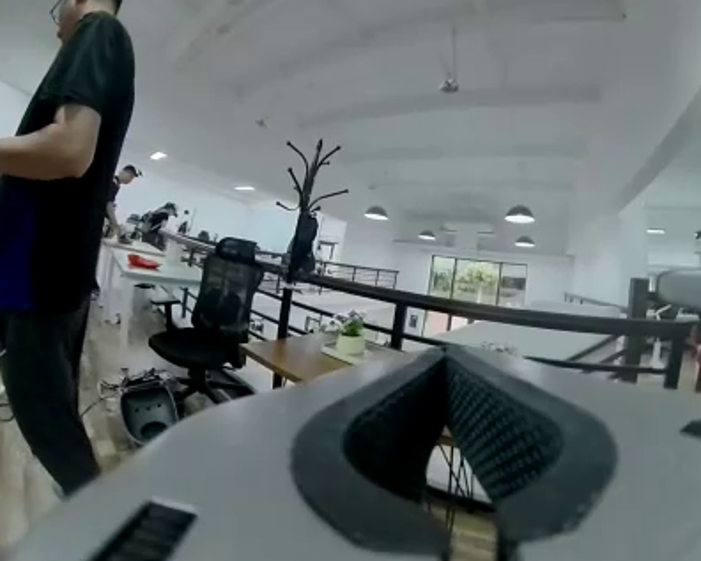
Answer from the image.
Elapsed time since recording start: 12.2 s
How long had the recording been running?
It had been running for 12.2 s.
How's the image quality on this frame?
The room is brightly lit, but the picture is a bit soft and has wide-angle distortion.
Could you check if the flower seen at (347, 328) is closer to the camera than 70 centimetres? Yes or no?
no
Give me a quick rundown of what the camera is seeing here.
It's a bright, white-walled open office or workshop with a black railing, a black mesh office chair and a dark coat stand. A person in a dark T-shirt stands at the left, with others at tables further back. Dark textured gripper fingers and a pale surface fill the foreground.
